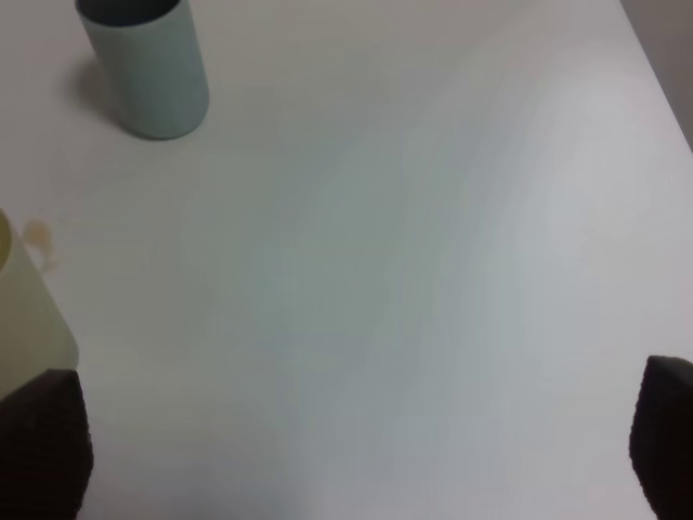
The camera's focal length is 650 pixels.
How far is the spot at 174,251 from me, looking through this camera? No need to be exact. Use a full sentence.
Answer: In camera coordinates, the spot at 174,251 has a depth of 410mm.
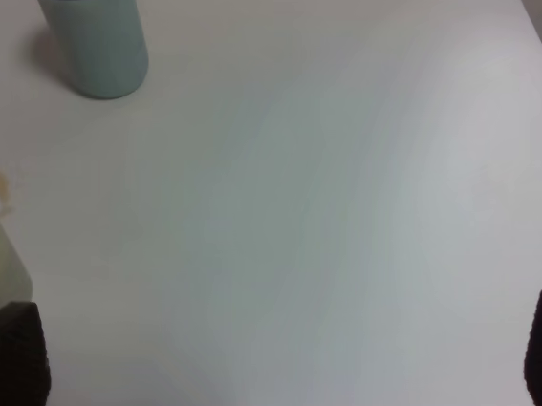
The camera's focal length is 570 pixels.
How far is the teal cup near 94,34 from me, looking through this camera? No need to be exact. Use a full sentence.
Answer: In camera coordinates, the teal cup near 94,34 has a depth of 407mm.
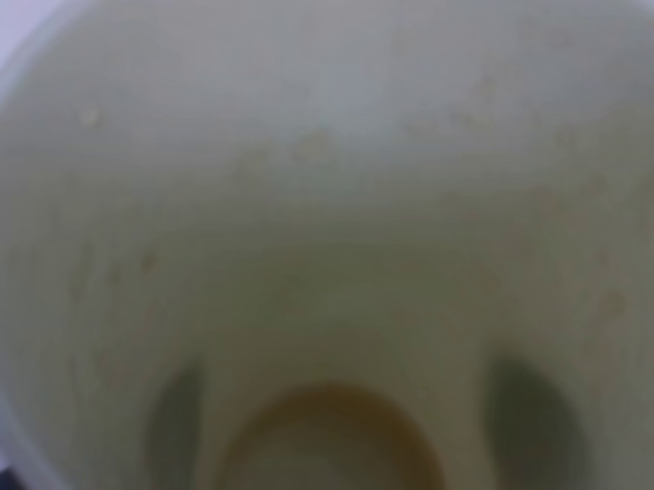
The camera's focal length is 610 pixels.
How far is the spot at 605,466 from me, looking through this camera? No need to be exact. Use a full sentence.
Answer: In camera coordinates, the spot at 605,466 has a depth of 103mm.
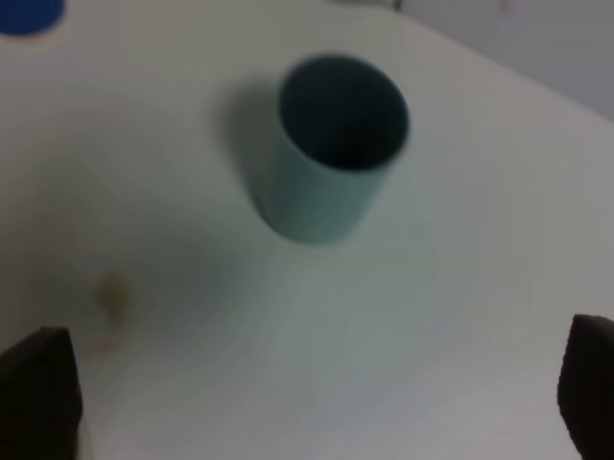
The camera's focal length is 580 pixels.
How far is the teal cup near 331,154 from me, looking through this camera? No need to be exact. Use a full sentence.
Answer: In camera coordinates, the teal cup near 331,154 has a depth of 345mm.
